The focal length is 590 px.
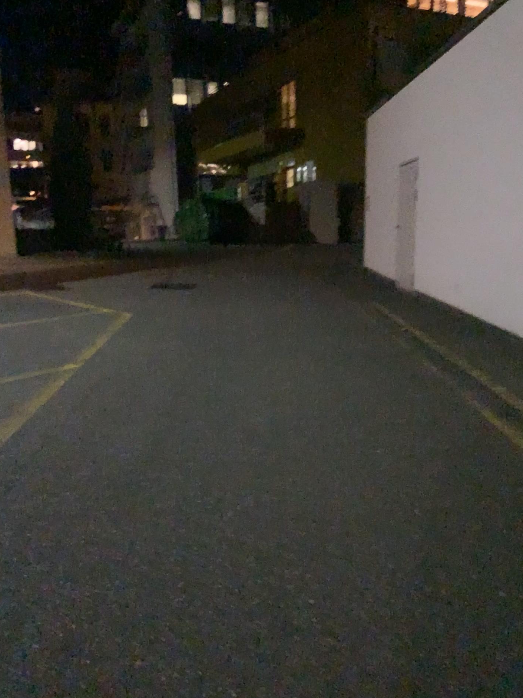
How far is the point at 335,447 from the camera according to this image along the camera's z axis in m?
3.66

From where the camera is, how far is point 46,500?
2.97m

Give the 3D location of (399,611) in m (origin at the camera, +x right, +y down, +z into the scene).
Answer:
(0.50, 0.95, 2.17)

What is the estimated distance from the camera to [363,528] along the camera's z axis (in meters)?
2.75

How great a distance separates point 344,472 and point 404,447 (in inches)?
21.7

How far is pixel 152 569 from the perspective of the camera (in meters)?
2.41

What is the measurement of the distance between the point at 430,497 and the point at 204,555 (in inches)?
48.2

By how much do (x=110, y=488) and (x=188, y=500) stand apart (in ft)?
1.41

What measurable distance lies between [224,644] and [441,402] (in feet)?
9.63

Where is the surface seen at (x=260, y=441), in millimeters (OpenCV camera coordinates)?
(-5, 583, 3737)

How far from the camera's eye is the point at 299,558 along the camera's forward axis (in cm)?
250

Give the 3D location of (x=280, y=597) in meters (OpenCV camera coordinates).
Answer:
(0.07, 0.93, 2.24)

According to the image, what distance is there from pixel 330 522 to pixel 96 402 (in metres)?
2.29

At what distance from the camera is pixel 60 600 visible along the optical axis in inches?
87.4

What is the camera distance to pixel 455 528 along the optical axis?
9.04ft

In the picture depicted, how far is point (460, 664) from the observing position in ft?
6.28

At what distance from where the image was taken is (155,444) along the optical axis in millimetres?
3685

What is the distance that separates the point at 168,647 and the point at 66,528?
0.95 meters
